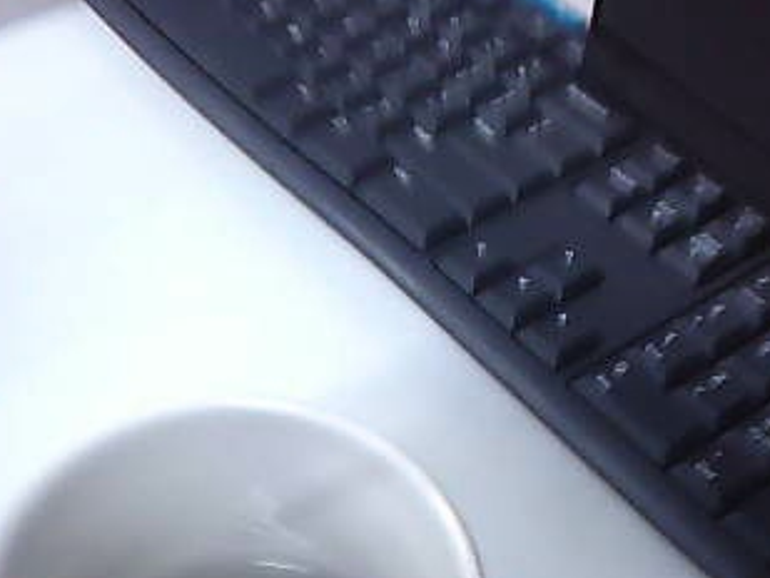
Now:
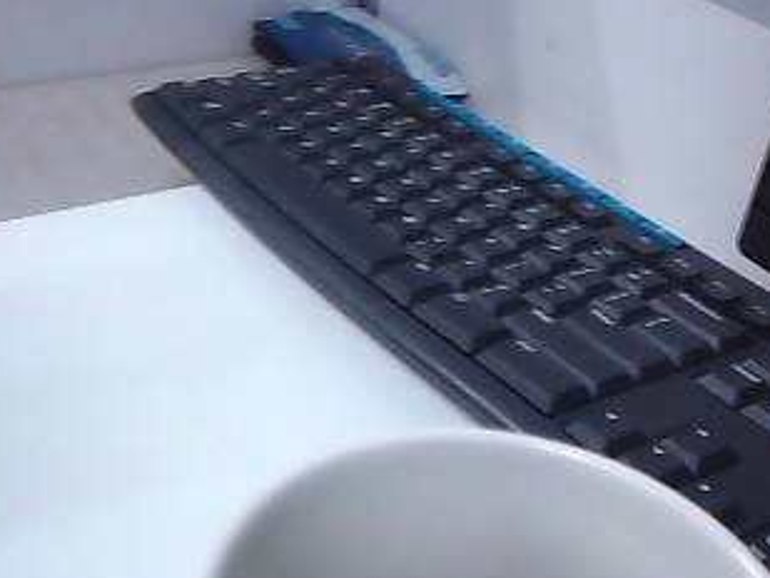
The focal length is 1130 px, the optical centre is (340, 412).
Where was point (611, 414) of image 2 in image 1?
[482, 245]
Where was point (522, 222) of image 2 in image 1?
[411, 16]
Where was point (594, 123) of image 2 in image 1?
out of view
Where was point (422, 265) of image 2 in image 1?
[303, 86]
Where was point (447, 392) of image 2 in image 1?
[333, 225]
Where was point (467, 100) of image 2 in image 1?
out of view
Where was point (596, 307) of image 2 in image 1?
[480, 115]
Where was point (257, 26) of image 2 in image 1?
out of view
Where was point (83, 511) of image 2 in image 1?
out of view
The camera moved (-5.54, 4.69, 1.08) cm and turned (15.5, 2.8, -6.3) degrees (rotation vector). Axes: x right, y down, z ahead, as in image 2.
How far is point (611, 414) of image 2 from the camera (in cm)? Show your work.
Match in image 1: (482, 245)
Lens distortion: small
Without the rotation = (482, 245) rotated by (-15.5, -2.8, 6.3) degrees = (426, 566)
Shift in x = 426 - 611 = -185 px
Pixels from centre = 426 - 340 = 86 px
Depth = (focal length × move right - pixels from centre × move ahead) / shift = (1130 × (-5.54) - 86 × 1.08) / (-185) = (-6260.2 - 92.88) / (-185) = -6353.08 / (-185) = 34.3 cm
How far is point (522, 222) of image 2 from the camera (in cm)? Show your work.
Match in image 1: (411, 16)
Lens distortion: small
Without the rotation = (411, 16) rotated by (-15.5, -2.8, 6.3) degrees = (377, 343)
Shift in x = 377 - 522 = -145 px
Pixels from centre = 377 - 340 = 37 px
Depth = (focal length × move right - pixels from centre × move ahead) / shift = (1130 × (-5.54) - 37 × 1.08) / (-145) = (-6260.2 - 39.96) / (-145) = -6300.16 / (-145) = 43.4 cm
